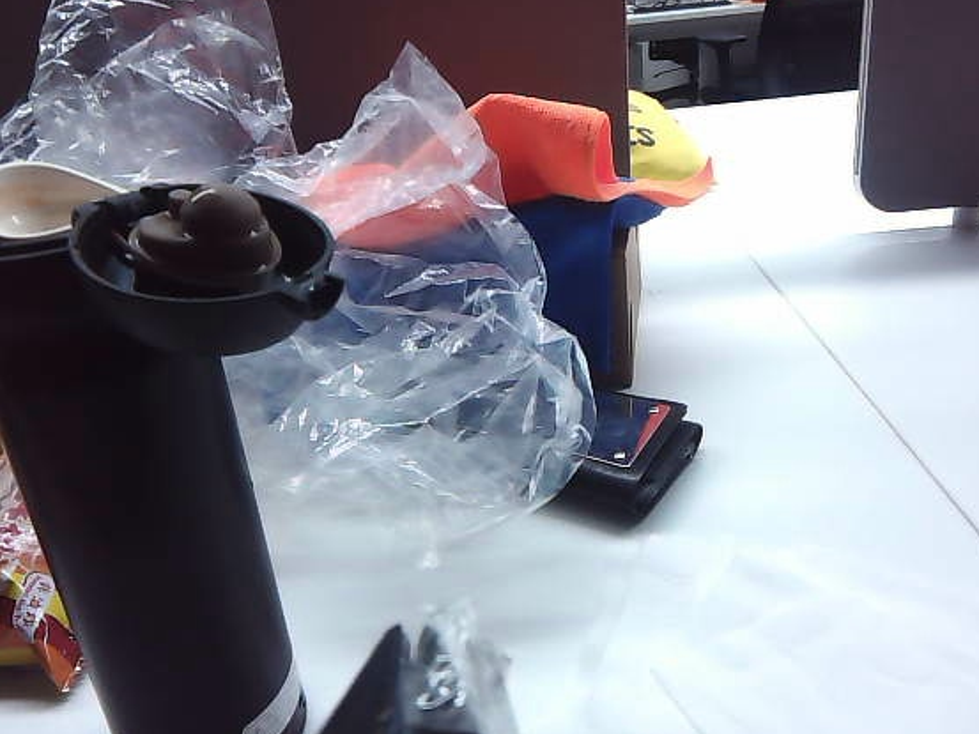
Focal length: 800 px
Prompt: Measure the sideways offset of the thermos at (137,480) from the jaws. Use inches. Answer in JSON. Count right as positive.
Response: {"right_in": -3.7}

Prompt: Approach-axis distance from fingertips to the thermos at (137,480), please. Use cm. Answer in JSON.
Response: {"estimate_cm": 10.8}

